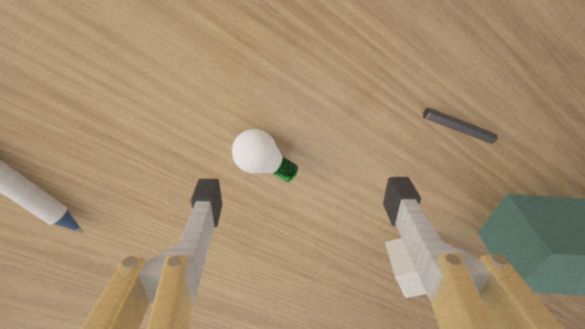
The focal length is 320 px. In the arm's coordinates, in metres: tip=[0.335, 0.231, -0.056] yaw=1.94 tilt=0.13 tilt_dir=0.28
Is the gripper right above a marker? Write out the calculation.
Marker: pixel (18, 188)
Spot straight below the gripper: (299, 142)
Error right in the image: about -0.170 m
Error up in the image: about -0.026 m
Image right, in the arm's axes = (cos(yaw), sin(yaw)) = (cos(1.94), sin(1.94)) = (-0.361, 0.933)
Image up, in the arm's axes = (-sin(yaw), cos(yaw)) = (-0.933, -0.361)
Move = error right * image right + error up * image up = -0.170 * (-0.361, 0.933) + (-0.026) * (-0.933, -0.361) = (0.086, -0.149) m
Goal = tip + move = (0.335, 0.231) + (0.086, -0.149) = (0.421, 0.082) m
Length of the move = sqrt(0.086^2 + (-0.149)^2) = 0.172 m
Lined up (within 0.02 m)? 0.172 >= 0.02, so no
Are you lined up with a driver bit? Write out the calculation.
Driver bit: pixel (459, 125)
Spot straight below the gripper: (299, 142)
Error right in the image: about 0.083 m
Error up in the image: about 0.015 m
Image right, in the arm's axes = (cos(yaw), sin(yaw)) = (cos(1.94), sin(1.94)) = (-0.361, 0.933)
Image up, in the arm's axes = (-sin(yaw), cos(yaw)) = (-0.933, -0.361)
Move = error right * image right + error up * image up = 0.083 * (-0.361, 0.933) + 0.015 * (-0.933, -0.361) = (-0.044, 0.072) m
Goal = tip + move = (0.335, 0.231) + (-0.044, 0.072) = (0.291, 0.303) m
Length of the move = sqrt((-0.044)^2 + 0.072^2) = 0.084 m
Lined up (within 0.02 m)? 0.084 >= 0.02, so no
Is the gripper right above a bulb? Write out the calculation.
Bulb: pixel (262, 155)
Spot straight below the gripper: (299, 142)
Error right in the image: about -0.020 m
Error up in the image: about 0.008 m (measured in the arm's xy plane; from this camera angle, the point appears below the landing spot)
Image right, in the arm's axes = (cos(yaw), sin(yaw)) = (cos(1.94), sin(1.94)) = (-0.361, 0.933)
Image up, in the arm's axes = (-sin(yaw), cos(yaw)) = (-0.933, -0.361)
Move = error right * image right + error up * image up = -0.020 * (-0.361, 0.933) + 0.008 * (-0.933, -0.361) = (0.000, -0.022) m
Goal = tip + move = (0.335, 0.231) + (0.000, -0.022) = (0.335, 0.209) m
Length of the move = sqrt(0.000^2 + (-0.022)^2) = 0.022 m
Lined up (within 0.02 m)? 0.022 >= 0.02, so no
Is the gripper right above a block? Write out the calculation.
Block: pixel (541, 240)
Spot straight below the gripper: (299, 142)
Error right in the image: about 0.136 m
Error up in the image: about -0.042 m
Image right, in the arm's axes = (cos(yaw), sin(yaw)) = (cos(1.94), sin(1.94)) = (-0.361, 0.933)
Image up, in the arm's axes = (-sin(yaw), cos(yaw)) = (-0.933, -0.361)
Move = error right * image right + error up * image up = 0.136 * (-0.361, 0.933) + (-0.042) * (-0.933, -0.361) = (-0.010, 0.142) m
Goal = tip + move = (0.335, 0.231) + (-0.010, 0.142) = (0.325, 0.373) m
Length of the move = sqrt((-0.010)^2 + 0.142^2) = 0.142 m
Lined up (within 0.02 m)? 0.142 >= 0.02, so no
